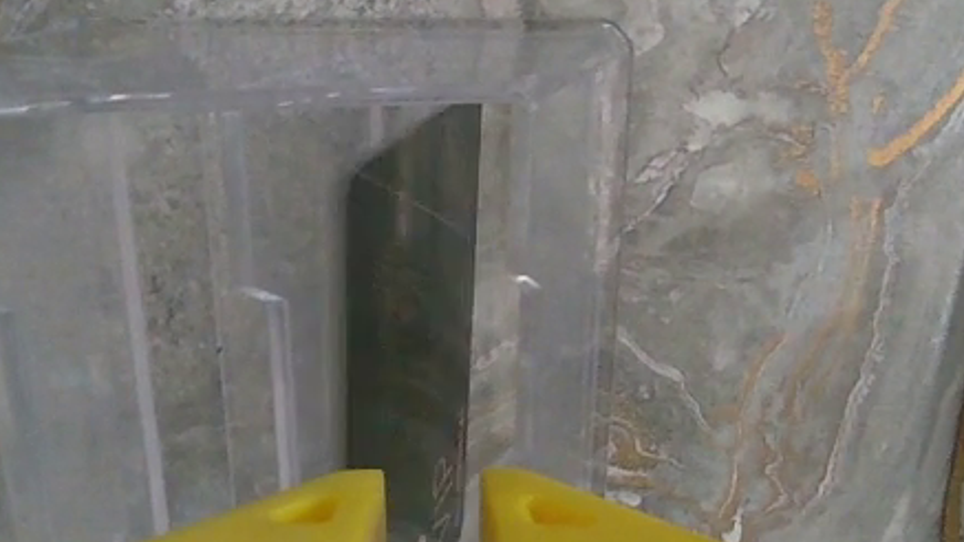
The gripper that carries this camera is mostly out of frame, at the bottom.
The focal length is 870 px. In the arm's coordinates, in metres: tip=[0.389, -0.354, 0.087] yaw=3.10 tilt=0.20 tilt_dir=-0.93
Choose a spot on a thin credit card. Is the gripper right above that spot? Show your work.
Thin credit card: pixel (411, 201)
Where the gripper would land: (475, 299)
Error right in the image ≈ -0.010 m
Error up in the image ≈ 0.019 m
Image right, in the arm's axes = (cos(yaw), sin(yaw)) = (cos(3.10), sin(3.10)) = (-0.999, 0.042)
Image up, in the arm's axes = (-sin(yaw), cos(yaw)) = (-0.042, -0.999)
Move = error right × image right + error up × image up = -0.010 × (-0.999, 0.042) + 0.019 × (-0.042, -0.999) = (0.009, -0.019) m
Target = tip + move = (0.389, -0.354) + (0.009, -0.019) = (0.398, -0.373) m
Distance to move = √(0.009² + (-0.019)²) = 0.021 m
Lined up (within 0.02 m)? 0.021 ≥ 0.02, so no
